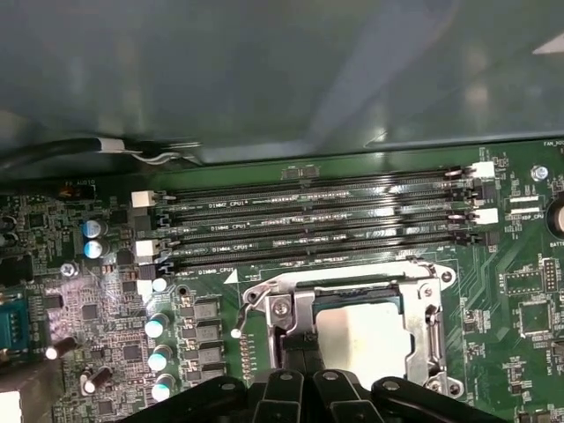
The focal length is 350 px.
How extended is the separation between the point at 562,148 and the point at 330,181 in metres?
0.12

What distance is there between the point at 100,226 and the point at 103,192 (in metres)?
0.02

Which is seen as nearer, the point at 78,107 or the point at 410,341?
the point at 78,107

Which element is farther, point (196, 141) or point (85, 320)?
point (85, 320)

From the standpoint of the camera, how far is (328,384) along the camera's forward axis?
0.348 feet

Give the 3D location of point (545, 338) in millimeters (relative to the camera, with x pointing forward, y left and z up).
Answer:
(174, -134, -62)

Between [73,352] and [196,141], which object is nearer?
[196,141]

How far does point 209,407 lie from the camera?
92 mm

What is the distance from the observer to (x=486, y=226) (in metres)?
0.15

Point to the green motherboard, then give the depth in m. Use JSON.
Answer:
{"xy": [520, 282], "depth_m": 0.173}

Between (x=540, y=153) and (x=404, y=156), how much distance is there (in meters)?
0.07

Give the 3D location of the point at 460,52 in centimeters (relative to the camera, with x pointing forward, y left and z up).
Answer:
(6.5, -3.4, 3.1)

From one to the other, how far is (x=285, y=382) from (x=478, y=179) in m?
0.12

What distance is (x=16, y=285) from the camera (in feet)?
0.51

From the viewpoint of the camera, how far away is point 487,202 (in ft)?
0.51

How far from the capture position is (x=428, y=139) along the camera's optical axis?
0.16 metres

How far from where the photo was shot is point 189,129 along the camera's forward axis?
11.3 cm

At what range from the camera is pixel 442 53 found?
6.5 centimetres
